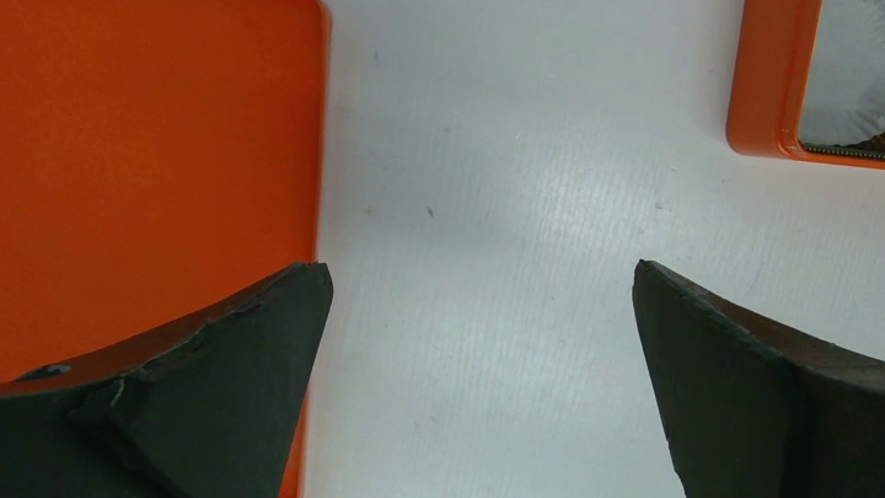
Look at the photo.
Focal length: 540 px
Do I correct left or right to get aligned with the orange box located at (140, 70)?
left
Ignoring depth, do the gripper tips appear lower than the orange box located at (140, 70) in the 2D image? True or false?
true
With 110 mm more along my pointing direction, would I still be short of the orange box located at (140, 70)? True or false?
true
